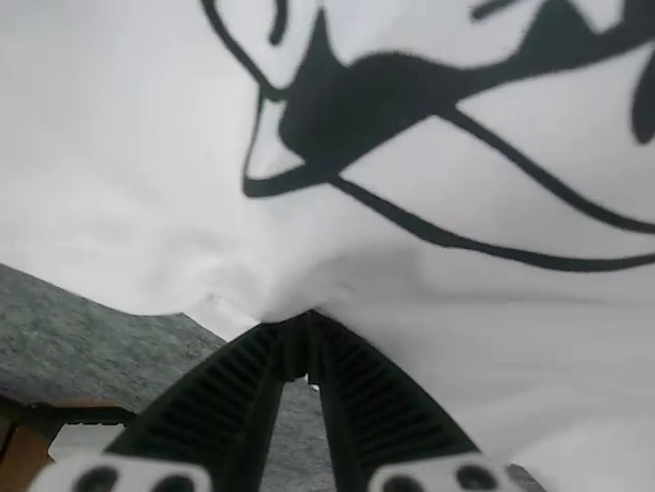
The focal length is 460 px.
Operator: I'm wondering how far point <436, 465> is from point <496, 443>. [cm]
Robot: around 8.8 centimetres
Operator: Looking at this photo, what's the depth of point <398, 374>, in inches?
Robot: around 4.1 inches
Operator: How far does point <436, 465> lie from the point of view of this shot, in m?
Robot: around 0.078 metres
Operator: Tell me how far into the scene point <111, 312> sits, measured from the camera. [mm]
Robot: around 161 millimetres
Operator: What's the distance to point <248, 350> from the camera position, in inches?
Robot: around 4.3 inches
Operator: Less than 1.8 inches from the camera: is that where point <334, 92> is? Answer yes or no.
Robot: no
